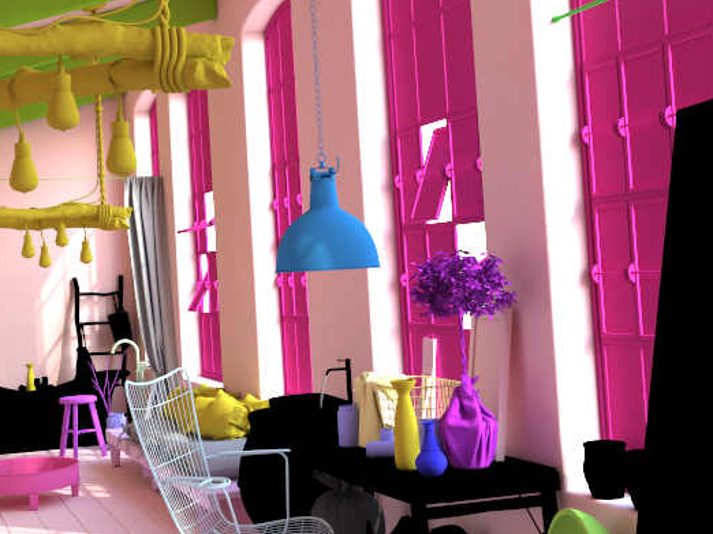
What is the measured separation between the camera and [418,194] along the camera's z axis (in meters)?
6.88

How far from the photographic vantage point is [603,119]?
5225mm

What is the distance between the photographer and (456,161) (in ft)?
21.4

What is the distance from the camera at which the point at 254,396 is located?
9491 millimetres

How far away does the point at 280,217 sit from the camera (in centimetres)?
935

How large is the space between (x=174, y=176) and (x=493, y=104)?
6593 millimetres

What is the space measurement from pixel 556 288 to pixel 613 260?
0.88 feet

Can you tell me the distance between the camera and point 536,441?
18.0 feet

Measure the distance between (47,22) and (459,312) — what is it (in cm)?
529

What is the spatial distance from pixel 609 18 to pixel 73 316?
961 centimetres

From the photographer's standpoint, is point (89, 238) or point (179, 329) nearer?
point (179, 329)

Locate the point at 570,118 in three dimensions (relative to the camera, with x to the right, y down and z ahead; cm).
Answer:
(92, -65, 535)

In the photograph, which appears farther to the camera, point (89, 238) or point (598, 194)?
point (89, 238)

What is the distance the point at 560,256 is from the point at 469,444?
0.90m

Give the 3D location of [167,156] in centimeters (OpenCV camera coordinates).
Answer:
(-188, -110, 1191)

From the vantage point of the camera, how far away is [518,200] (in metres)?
5.49

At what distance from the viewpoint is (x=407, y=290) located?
718 cm

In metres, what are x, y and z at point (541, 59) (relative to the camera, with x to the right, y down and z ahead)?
(0.80, -0.90, 5.31)

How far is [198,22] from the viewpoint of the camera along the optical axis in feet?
32.7

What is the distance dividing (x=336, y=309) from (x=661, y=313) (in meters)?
3.57

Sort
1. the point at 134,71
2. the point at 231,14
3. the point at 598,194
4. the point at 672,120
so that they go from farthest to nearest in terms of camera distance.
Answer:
the point at 231,14, the point at 598,194, the point at 672,120, the point at 134,71

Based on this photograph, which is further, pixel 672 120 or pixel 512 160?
pixel 512 160

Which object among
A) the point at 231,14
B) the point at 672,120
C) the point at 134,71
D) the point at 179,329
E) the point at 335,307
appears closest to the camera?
the point at 134,71
